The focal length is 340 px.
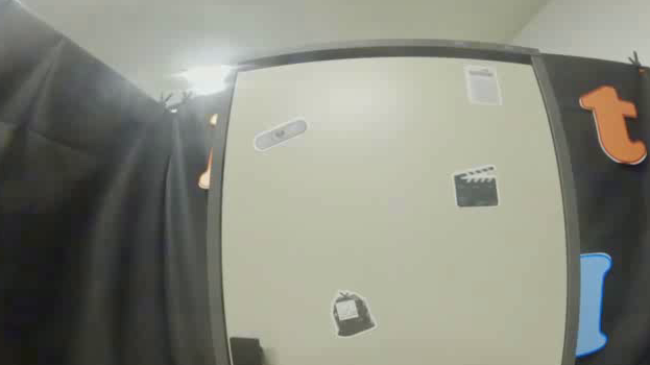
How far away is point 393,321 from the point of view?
280 millimetres

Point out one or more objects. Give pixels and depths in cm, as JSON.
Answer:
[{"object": "shoe cabinet", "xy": [392, 281], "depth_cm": 29.2}]

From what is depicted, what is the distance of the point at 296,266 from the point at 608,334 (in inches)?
38.25

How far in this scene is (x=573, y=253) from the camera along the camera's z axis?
266 mm

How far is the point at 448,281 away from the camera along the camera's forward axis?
0.283 metres

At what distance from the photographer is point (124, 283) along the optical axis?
91.1 cm

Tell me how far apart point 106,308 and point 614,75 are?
1.826 meters

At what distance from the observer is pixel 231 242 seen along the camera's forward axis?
13.12 inches

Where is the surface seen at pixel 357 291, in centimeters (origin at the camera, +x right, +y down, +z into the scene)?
(2.8, 11.3, 29.5)

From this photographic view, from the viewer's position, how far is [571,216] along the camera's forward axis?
0.913 feet

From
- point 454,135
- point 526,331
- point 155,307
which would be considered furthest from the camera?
point 155,307

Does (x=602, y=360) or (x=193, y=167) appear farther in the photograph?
(x=193, y=167)

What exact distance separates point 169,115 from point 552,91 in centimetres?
132.5

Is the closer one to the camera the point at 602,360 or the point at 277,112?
the point at 277,112

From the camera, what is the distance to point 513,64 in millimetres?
354

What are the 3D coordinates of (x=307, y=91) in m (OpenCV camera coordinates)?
(-0.023, -0.120, 0.378)

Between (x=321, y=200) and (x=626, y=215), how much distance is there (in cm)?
91.6

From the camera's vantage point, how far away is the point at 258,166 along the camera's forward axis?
0.355m
